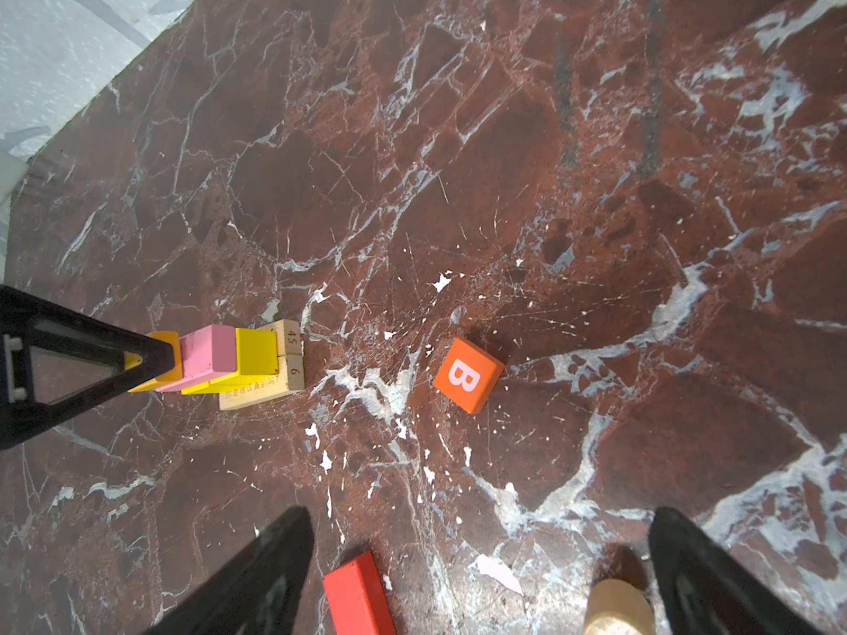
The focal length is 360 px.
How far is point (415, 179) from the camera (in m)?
0.25
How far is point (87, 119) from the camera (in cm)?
47.9
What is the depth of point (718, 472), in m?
0.16
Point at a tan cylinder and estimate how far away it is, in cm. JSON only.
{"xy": [617, 610], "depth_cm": 14.9}
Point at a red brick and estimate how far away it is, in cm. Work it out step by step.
Pixel: (358, 597)
Opposite edges: (329, 608), (384, 592)
Size in pixels = sqrt((384 - 329)^2 + (608 - 592)^2) = 57 px
True size ≈ 3.4 cm
Distance = focal length * true size / size in pixels = 360 * 3.4 / 57 = 21.5 cm
